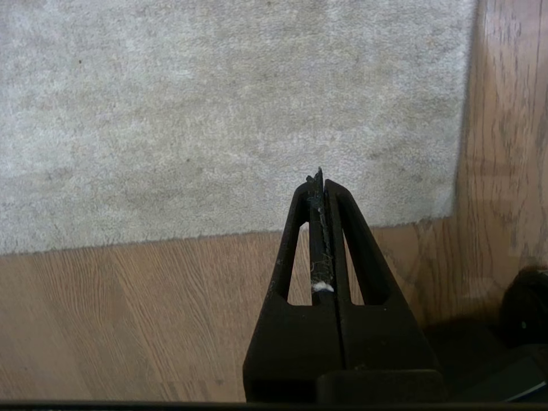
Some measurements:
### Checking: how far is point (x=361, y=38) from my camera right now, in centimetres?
40.6cm or so.

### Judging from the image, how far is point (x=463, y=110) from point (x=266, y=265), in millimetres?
328mm or so.

